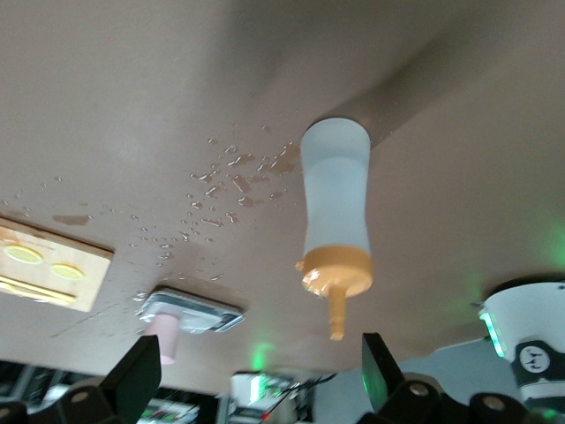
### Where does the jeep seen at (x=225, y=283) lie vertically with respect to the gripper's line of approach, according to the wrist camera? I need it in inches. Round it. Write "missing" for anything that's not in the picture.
missing

### Does the bottle seen at (x=335, y=213) lie left or right of the jaws? Write "missing" for anything that's not in the picture.
right

